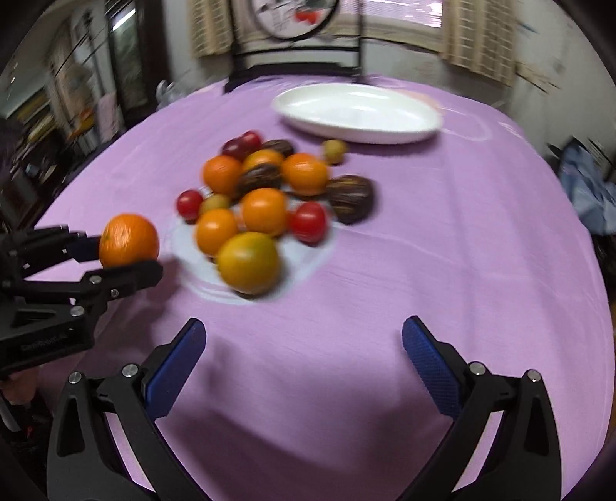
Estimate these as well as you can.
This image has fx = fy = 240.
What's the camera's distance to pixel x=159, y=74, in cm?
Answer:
101.6 cm
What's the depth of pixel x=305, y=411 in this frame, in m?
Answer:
0.106 m
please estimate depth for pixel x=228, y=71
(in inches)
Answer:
41.2 in
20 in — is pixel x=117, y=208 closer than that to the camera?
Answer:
Yes
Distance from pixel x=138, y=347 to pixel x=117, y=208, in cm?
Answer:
19.8 cm
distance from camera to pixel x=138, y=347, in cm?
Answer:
12.7 cm
